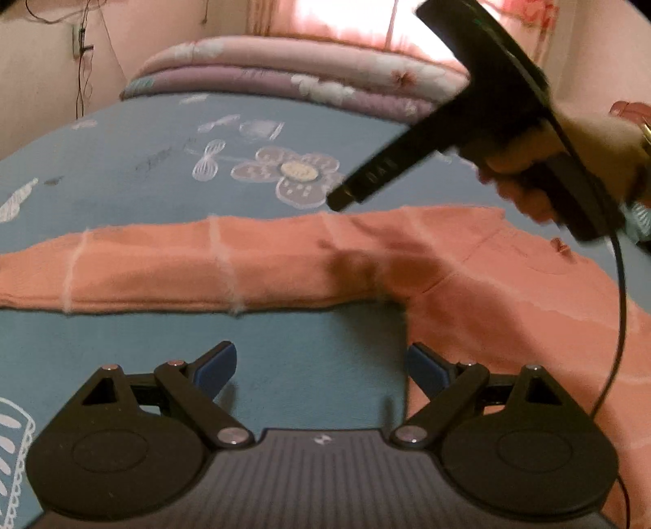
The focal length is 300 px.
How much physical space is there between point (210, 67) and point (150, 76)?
0.238 m

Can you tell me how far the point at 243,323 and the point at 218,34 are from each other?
2.535 metres

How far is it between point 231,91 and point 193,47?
0.784 ft

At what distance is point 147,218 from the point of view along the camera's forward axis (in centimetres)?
26.9

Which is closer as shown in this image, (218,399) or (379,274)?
(218,399)

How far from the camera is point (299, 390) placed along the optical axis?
6.79 inches

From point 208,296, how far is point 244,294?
0.085ft

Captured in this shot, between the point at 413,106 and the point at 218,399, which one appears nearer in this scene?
the point at 218,399

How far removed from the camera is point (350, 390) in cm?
17.7

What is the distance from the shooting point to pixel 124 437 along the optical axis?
0.166ft

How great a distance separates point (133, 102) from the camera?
2.178 ft

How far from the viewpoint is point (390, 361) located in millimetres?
197

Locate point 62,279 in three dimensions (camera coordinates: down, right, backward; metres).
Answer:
(0.004, -0.213, -0.180)

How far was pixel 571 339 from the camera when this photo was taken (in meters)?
0.230

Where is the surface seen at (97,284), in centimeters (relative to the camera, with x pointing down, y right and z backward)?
(0.7, -16.9, -18.2)

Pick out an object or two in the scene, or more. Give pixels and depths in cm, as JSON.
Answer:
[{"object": "orange sweater", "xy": [509, 309], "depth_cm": 24.5}, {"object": "blue bed sheet", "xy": [122, 171], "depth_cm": 33.7}]

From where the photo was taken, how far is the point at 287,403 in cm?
16.5

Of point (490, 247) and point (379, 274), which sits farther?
point (490, 247)
